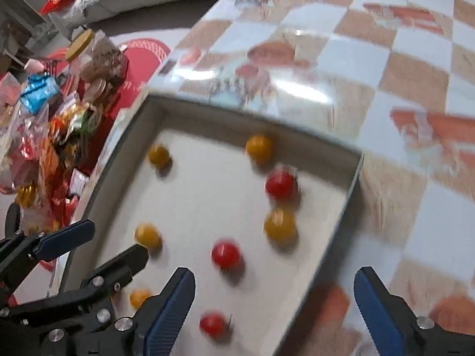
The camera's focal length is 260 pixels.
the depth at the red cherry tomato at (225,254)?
About 0.172 m.
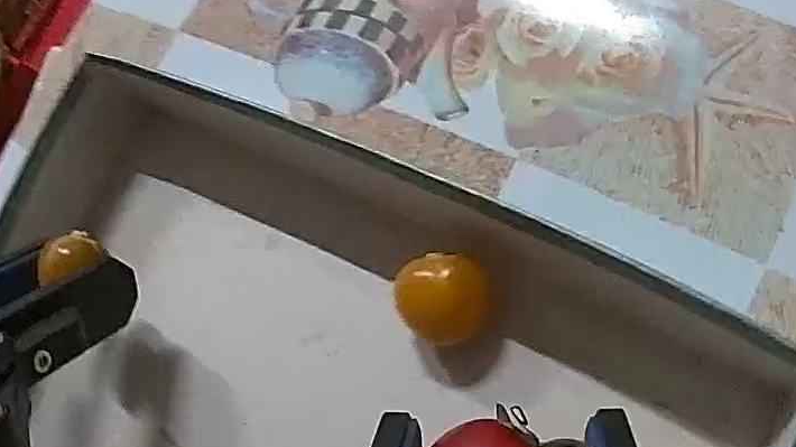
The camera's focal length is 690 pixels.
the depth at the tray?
About 0.167 m.
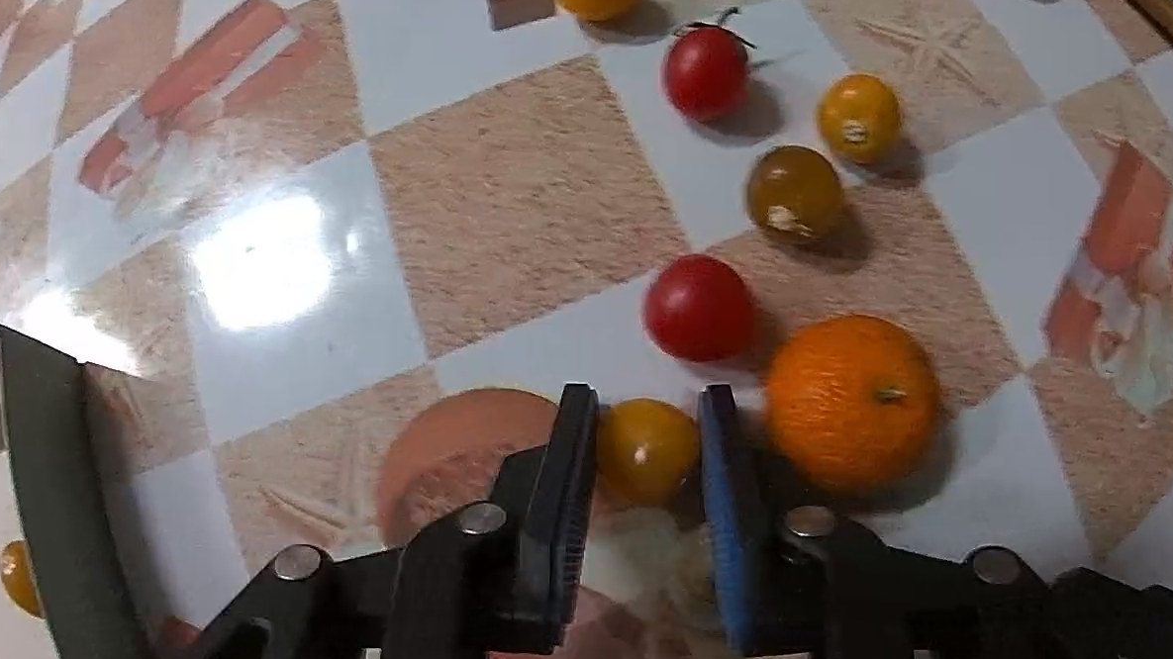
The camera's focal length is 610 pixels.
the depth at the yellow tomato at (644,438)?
About 0.111 m.
